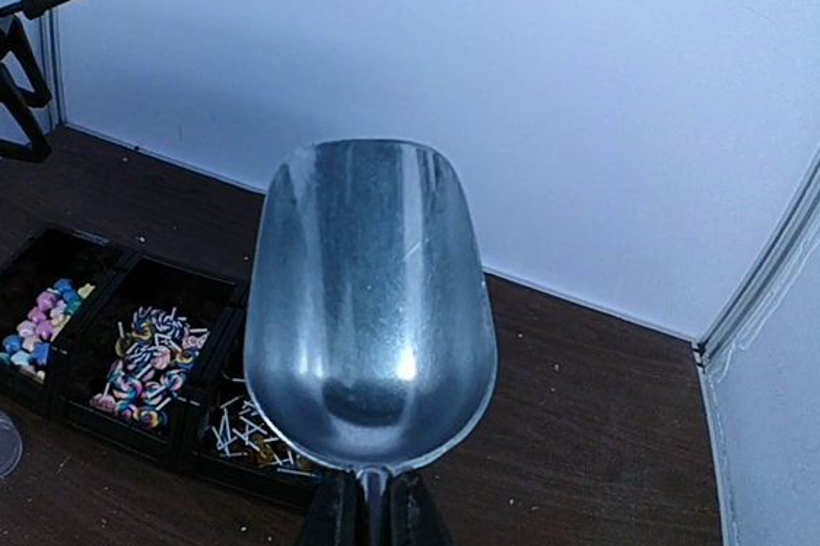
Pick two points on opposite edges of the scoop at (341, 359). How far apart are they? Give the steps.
Actual span: about 5.9 cm
Opposite edges: (245, 359), (496, 359)
Span in the image = 496 - 245 = 251 px
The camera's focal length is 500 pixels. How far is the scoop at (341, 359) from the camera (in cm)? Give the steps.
Distance = focal length * actual span / span in the image = 500 * 5.9 / 251 = 11.8 cm
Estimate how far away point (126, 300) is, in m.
0.427
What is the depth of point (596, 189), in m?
0.567
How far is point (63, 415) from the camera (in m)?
0.329
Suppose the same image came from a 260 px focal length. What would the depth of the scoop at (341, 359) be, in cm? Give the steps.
Distance = focal length * actual span / span in the image = 260 * 5.9 / 251 = 6.1 cm
